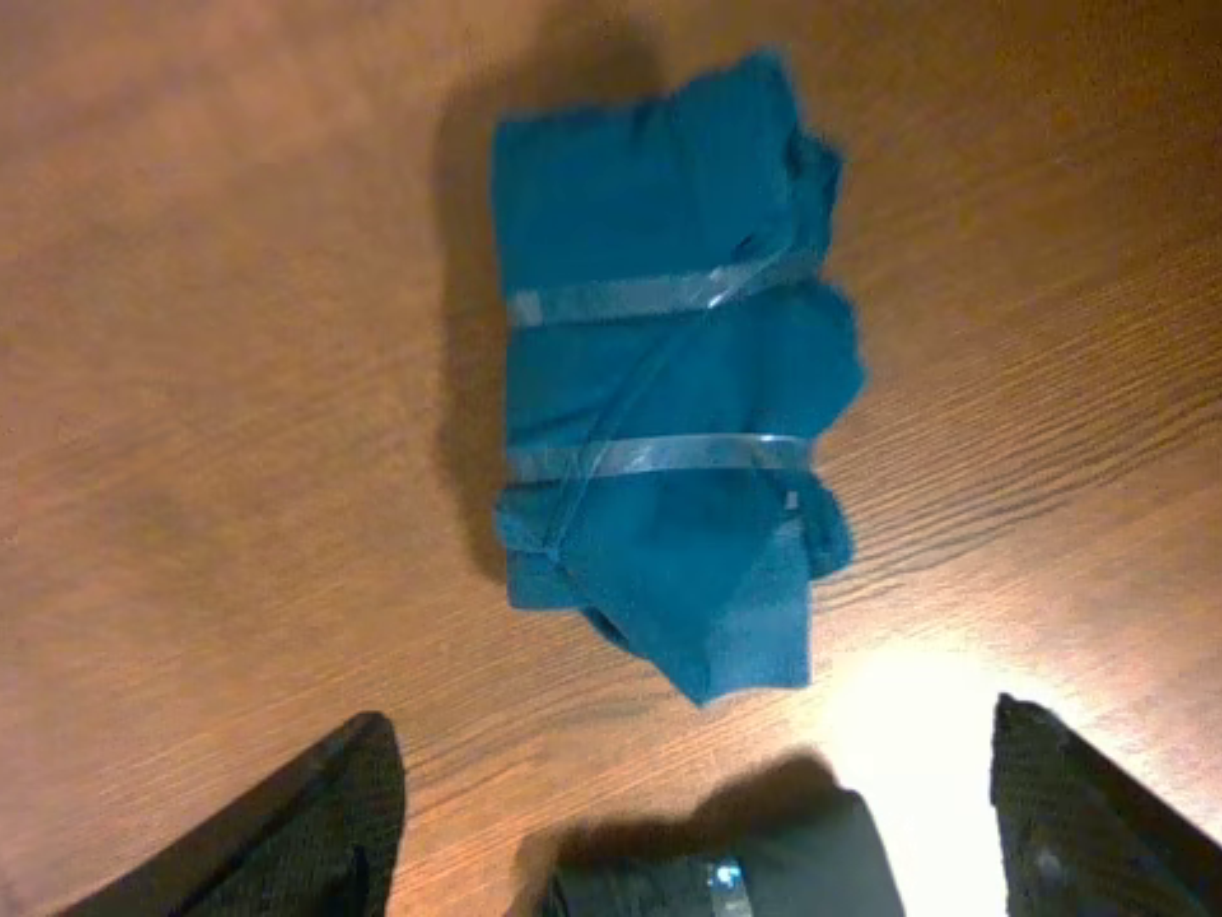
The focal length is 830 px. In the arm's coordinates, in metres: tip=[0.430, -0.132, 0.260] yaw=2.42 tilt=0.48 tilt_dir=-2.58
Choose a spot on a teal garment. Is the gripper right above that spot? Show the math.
Teal garment: at (673, 187)
Going straight down, the gripper lands at: (583, 569)
Error right in the image ≈ 0.032 m
Error up in the image ≈ 0.138 m
Image right, in the arm's axes = (cos(yaw), sin(yaw)) = (cos(2.42), sin(2.42)) = (-0.751, 0.661)
Image up, in the arm's axes = (-sin(yaw), cos(yaw)) = (-0.661, -0.751)
Move = error right × image right + error up × image up = 0.032 × (-0.751, 0.661) + 0.138 × (-0.661, -0.751) = (-0.115, -0.082) m
New position = tip + move = (0.430, -0.132) + (-0.115, -0.082) = (0.315, -0.214) m
Distance to move = √((-0.115)² + (-0.082)²) = 0.141 m
Lined up (within 0.02 m)? 0.141 ≥ 0.02, so no
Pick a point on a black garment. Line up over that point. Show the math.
Black garment: at (813, 864)
Going straight down, the gripper lands at: (583, 569)
Error right in the image ≈ 0.100 m
Error up in the image ≈ -0.128 m
Image right, in the arm's axes = (cos(yaw), sin(yaw)) = (cos(2.42), sin(2.42)) = (-0.751, 0.661)
Image up, in the arm's axes = (-sin(yaw), cos(yaw)) = (-0.661, -0.751)
Move = error right × image right + error up × image up = 0.100 × (-0.751, 0.661) + (-0.128) × (-0.661, -0.751) = (0.010, 0.162) m
New position = tip + move = (0.430, -0.132) + (0.010, 0.162) = (0.440, 0.030) m
Distance to move = √(0.010² + 0.162²) = 0.162 m
Lined up before the move (within 0.02 m)? 0.162 ≥ 0.02, so no
